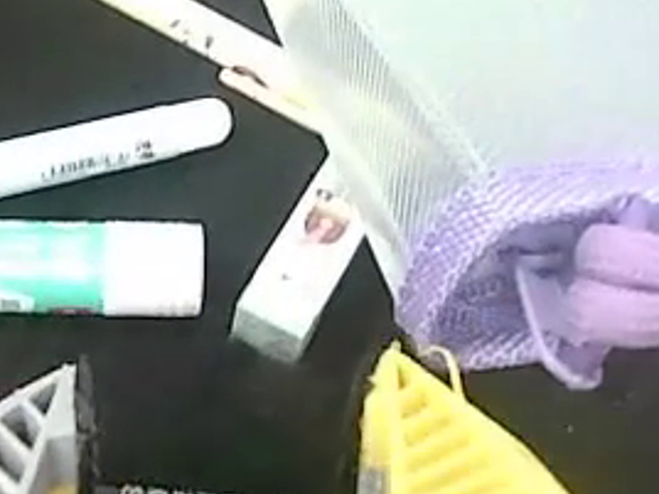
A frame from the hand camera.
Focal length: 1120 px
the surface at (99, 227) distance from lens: 0.251 meters
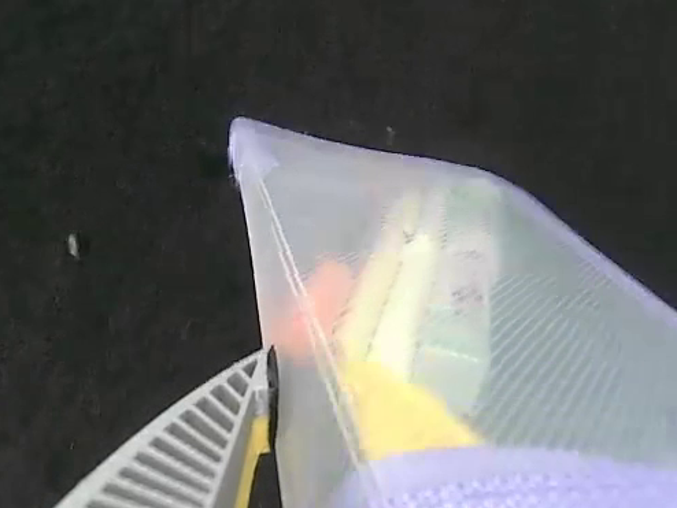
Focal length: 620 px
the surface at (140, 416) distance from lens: 0.252 meters
